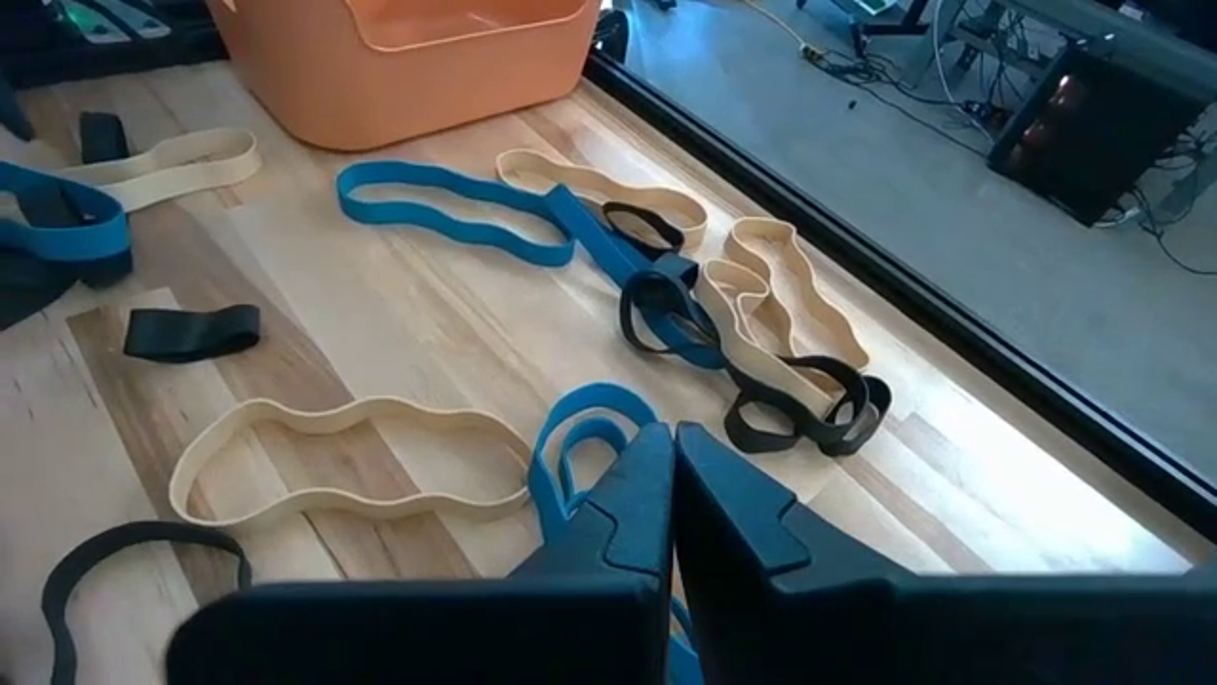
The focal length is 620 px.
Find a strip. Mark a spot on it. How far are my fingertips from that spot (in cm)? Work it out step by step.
Where the fingertips would meet: at (678, 448), depth ≈ 10.9 cm
Strip: at (175, 335), depth ≈ 28.5 cm
Forward = object depth - fingertip depth = 28.5 - 10.9 = 17.6 cm
Right of the fingertips ≈ -21.7 cm
Down from the fingertips ≈ -2.2 cm
Distance = √(forward² + right² + down²) = √(17.6² + (-21.7)² + (-2.2)²) = 28.0 cm
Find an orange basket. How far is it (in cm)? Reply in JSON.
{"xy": [369, 73], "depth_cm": 37.4}
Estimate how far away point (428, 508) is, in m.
0.27
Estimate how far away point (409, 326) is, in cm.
33.1
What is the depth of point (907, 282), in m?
0.41
